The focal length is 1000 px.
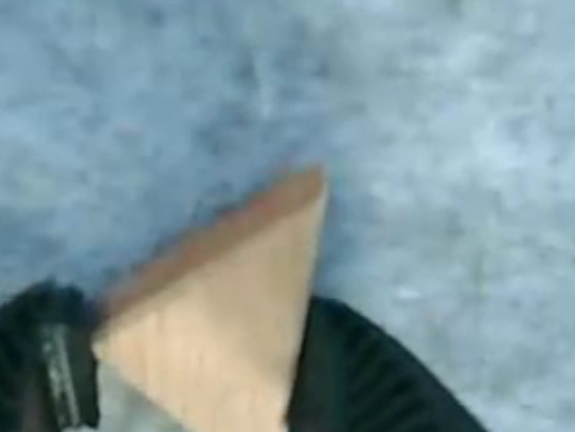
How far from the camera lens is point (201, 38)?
0.091m

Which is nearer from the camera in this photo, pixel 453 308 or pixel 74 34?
pixel 74 34

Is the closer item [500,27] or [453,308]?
[500,27]

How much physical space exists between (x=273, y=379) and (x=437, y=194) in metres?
0.027

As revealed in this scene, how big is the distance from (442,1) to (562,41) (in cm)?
1.2

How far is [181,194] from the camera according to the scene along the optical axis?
103 mm

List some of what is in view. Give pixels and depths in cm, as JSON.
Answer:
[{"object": "pale wooden triangle", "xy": [219, 324], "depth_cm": 10.6}]

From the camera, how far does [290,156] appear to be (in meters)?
0.100

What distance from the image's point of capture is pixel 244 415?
115 mm

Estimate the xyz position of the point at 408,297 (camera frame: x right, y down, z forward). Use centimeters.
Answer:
(1.3, 0.9, 11.3)

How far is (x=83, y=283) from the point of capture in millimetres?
110

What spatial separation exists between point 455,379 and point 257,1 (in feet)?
0.180

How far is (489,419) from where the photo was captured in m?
0.126

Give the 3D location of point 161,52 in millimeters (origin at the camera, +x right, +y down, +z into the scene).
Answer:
(-12, -15, 92)

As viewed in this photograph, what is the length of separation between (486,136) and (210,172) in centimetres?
2.7

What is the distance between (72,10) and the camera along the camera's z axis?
8.9cm

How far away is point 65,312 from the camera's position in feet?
0.352
